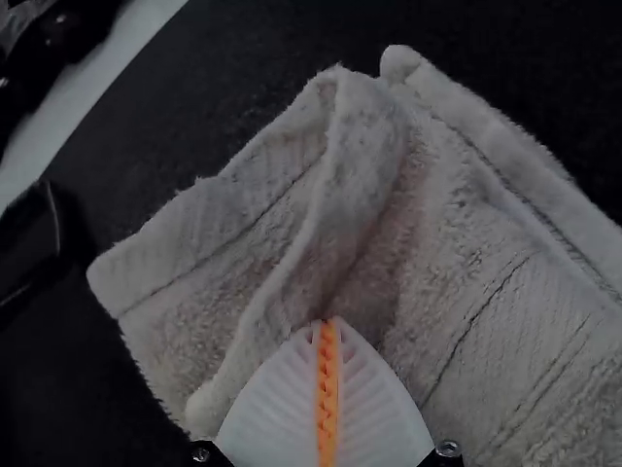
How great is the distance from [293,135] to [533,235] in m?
0.067

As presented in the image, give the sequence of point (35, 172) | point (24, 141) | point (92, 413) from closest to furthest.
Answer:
point (92, 413), point (35, 172), point (24, 141)

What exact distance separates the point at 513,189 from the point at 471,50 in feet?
0.238

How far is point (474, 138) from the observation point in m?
0.126

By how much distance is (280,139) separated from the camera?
0.141 m

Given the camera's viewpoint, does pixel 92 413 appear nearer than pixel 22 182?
Yes

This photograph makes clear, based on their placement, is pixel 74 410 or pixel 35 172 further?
pixel 35 172

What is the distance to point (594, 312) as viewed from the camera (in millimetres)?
100

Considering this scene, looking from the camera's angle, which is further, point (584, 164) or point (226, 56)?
point (226, 56)

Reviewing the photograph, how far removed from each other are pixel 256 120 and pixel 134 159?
0.324 ft

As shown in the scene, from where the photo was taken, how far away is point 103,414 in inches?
8.26

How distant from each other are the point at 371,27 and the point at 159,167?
127 mm

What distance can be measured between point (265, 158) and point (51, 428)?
0.199 metres

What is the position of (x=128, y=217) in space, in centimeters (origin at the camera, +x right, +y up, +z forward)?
(-9.7, 1.3, 26.1)

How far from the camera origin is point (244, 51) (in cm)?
26.1

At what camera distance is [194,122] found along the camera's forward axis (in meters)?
0.259

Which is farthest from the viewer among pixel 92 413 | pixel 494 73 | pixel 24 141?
pixel 24 141

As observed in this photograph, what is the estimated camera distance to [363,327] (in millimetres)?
127

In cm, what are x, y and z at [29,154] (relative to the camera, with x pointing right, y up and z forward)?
(-33.1, 10.2, 52.4)

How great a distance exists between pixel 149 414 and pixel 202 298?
0.083m

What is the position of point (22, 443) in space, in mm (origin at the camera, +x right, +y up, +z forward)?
(-178, -120, 254)

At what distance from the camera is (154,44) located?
14.03 inches

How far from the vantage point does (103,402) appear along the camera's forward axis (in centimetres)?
21.3
